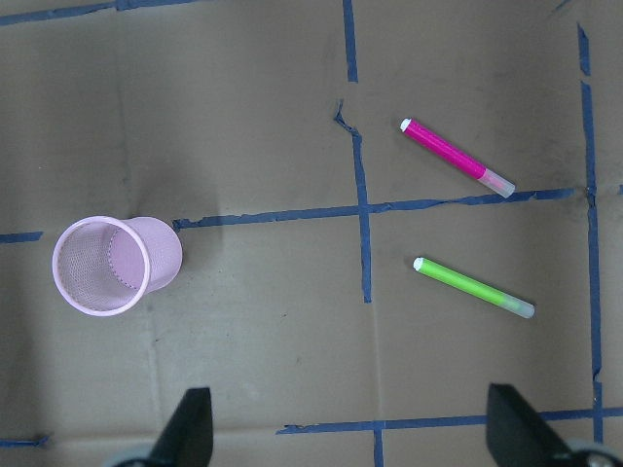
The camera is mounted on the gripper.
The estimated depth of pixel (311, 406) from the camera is 500 mm.
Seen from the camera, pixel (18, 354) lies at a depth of 514 mm.
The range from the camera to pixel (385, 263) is 484 mm.
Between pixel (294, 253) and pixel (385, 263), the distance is 99 mm.
